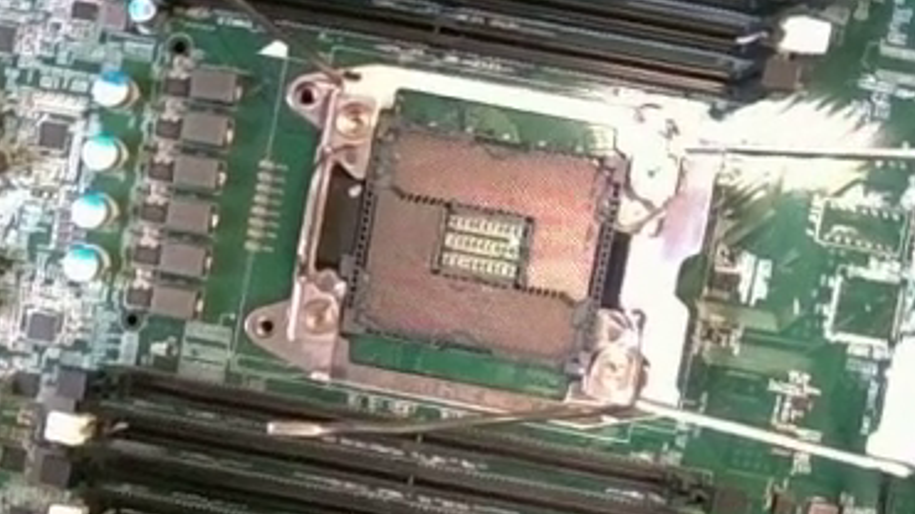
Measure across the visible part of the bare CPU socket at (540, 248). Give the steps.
True size ~ 8.6 cm
Opposite edges: (307, 209), (678, 271)
Size in pixels = sqrt((678 - 307)**2 + (271 - 209)**2) = 376 px
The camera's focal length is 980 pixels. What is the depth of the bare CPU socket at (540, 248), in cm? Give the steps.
Depth = focal length * true size / size in pixels = 980 * 8.6 / 376 = 22.4 cm
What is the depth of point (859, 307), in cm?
22.7
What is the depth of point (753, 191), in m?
0.227
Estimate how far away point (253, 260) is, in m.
0.234
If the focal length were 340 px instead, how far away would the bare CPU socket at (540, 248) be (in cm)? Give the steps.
Depth = focal length * true size / size in pixels = 340 * 8.6 / 376 = 7.8 cm
